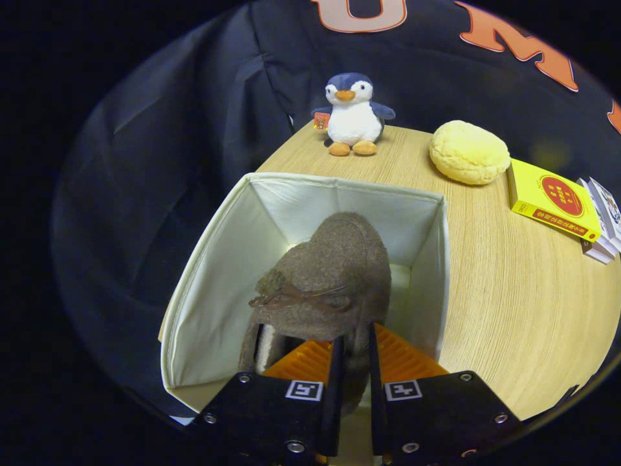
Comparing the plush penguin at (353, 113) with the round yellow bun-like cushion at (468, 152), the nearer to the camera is the round yellow bun-like cushion.
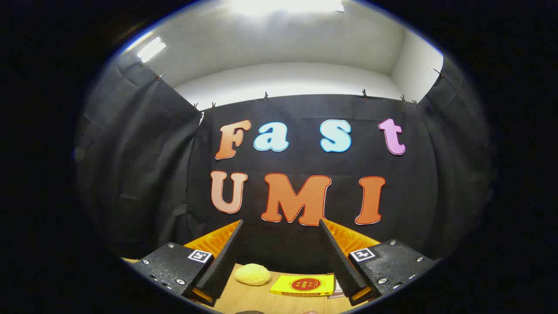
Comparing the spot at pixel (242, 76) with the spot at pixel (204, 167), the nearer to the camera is the spot at pixel (204, 167).
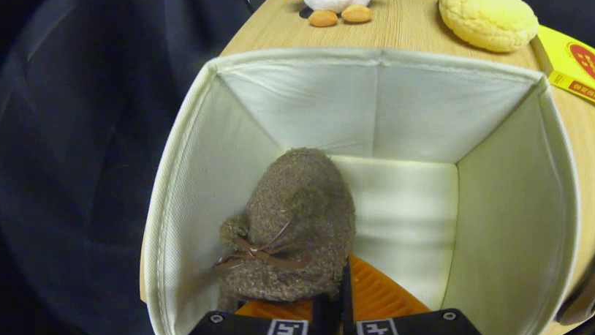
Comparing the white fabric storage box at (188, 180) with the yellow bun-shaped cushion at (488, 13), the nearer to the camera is the white fabric storage box.
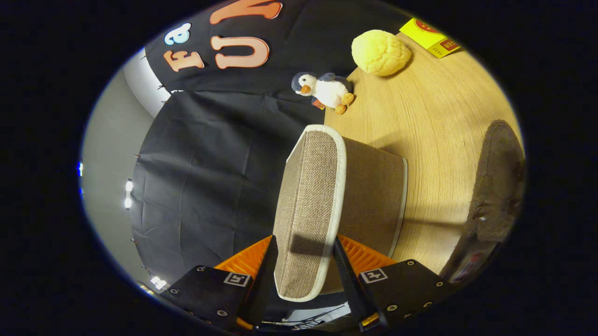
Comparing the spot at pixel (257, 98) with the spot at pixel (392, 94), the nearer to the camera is the spot at pixel (392, 94).
